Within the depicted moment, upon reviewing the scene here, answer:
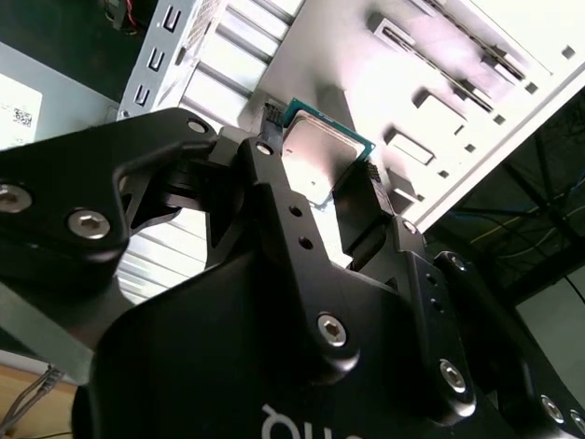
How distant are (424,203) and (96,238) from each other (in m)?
0.45

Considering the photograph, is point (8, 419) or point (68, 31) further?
point (8, 419)

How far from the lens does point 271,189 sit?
9.5 cm

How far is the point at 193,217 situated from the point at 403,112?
27.7 cm

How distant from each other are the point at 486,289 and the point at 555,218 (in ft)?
4.16

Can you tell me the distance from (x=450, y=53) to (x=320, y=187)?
269 mm

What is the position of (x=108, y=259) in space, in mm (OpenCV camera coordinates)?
(-32, 7, 63)

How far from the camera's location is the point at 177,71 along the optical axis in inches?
8.87

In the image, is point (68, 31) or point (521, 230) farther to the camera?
point (521, 230)

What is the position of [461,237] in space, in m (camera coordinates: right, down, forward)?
(0.711, 0.076, 1.559)

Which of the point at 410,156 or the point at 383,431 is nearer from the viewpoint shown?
the point at 383,431

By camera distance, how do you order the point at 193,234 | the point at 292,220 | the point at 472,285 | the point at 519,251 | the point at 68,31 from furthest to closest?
the point at 519,251 > the point at 193,234 > the point at 68,31 > the point at 472,285 > the point at 292,220

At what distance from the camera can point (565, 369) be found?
1227mm

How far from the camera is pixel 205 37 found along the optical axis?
0.29 meters

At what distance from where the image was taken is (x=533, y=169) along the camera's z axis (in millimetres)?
1359

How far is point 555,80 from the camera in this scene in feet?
1.21

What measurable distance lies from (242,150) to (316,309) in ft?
0.20

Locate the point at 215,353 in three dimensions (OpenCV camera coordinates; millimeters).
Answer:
(-13, 22, 61)

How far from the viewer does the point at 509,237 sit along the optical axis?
156.9 centimetres

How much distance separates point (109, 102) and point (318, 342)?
21.1 centimetres

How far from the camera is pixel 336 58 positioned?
0.35 m

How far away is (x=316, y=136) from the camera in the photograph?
14.6 centimetres

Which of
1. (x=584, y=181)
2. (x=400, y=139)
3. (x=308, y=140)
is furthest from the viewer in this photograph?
(x=584, y=181)
